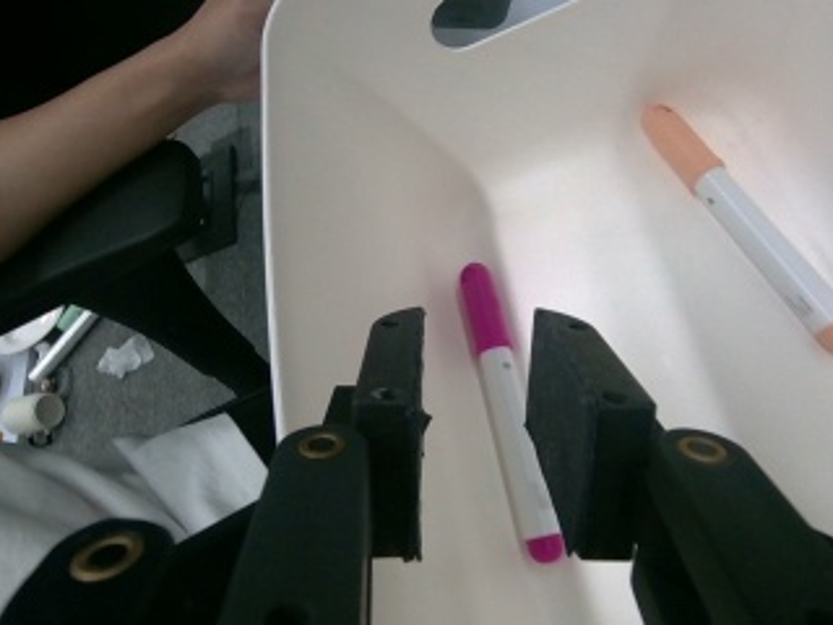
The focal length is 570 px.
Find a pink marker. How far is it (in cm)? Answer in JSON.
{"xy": [503, 402], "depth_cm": 24.3}
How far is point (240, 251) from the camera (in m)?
1.309
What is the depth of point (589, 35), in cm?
23.3
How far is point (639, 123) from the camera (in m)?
0.269
